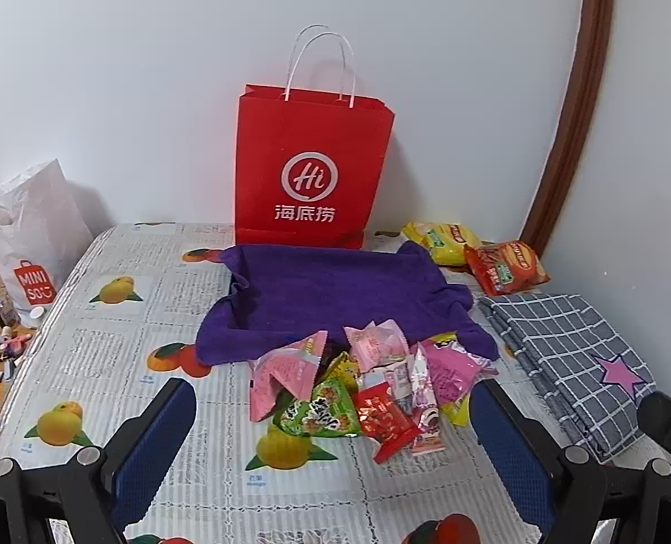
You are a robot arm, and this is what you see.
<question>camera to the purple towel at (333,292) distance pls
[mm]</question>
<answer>That's 524 millimeters.</answer>
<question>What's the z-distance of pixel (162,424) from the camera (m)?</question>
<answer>Pixel (162,424) sits about 0.081 meters away.</answer>
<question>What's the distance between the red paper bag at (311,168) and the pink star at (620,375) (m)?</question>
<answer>Around 0.598 meters, point to point.</answer>
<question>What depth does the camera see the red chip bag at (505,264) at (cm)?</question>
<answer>The camera is 60.0 centimeters from the red chip bag at (505,264).</answer>
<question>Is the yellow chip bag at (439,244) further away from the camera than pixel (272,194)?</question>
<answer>yep</answer>
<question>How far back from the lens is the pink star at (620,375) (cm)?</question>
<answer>The camera is 40.0 centimeters from the pink star at (620,375).</answer>
